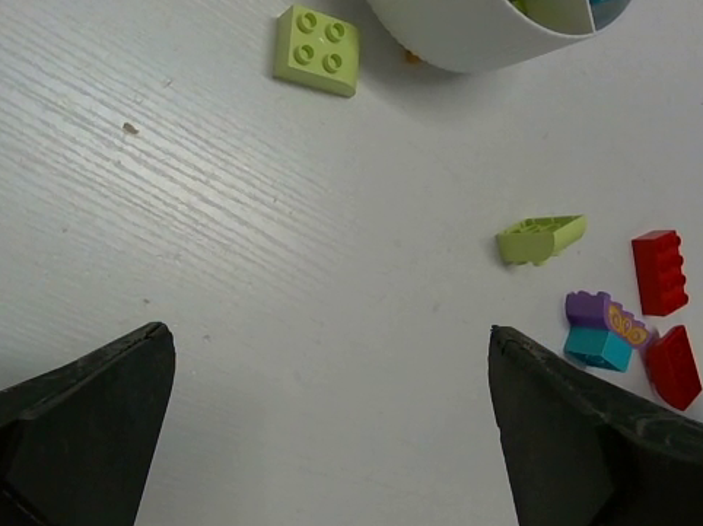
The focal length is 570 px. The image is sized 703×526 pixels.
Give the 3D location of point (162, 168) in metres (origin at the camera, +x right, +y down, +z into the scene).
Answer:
(-0.089, -0.045, 0.270)

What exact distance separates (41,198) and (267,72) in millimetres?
126

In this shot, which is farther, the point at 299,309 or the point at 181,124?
the point at 299,309

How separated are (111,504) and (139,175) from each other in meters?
0.184

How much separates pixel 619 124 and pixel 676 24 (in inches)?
4.75

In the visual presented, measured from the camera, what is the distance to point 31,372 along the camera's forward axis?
242mm

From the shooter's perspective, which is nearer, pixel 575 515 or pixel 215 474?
pixel 575 515

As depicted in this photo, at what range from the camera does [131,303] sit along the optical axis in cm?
26.3

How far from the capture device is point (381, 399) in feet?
1.099

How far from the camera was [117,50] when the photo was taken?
0.848 ft

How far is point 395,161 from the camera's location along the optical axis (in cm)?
33.8

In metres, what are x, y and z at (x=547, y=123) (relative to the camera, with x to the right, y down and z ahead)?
(0.138, -0.099, 0.404)

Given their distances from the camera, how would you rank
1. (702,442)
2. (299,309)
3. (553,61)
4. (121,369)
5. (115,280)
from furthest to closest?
1. (553,61)
2. (299,309)
3. (115,280)
4. (121,369)
5. (702,442)

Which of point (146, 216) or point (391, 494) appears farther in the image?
point (391, 494)

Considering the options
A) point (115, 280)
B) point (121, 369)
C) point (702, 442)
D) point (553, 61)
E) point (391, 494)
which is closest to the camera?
point (702, 442)

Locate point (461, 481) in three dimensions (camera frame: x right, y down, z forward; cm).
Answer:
(7.1, 14.2, 36.8)

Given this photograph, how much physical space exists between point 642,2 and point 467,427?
0.364 meters

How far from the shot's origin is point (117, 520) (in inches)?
4.51

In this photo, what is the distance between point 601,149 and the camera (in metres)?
0.435

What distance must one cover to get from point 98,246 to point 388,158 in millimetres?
166

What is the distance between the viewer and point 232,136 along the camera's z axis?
0.287m

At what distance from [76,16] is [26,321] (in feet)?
0.441

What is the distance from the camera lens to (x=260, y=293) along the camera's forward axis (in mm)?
296
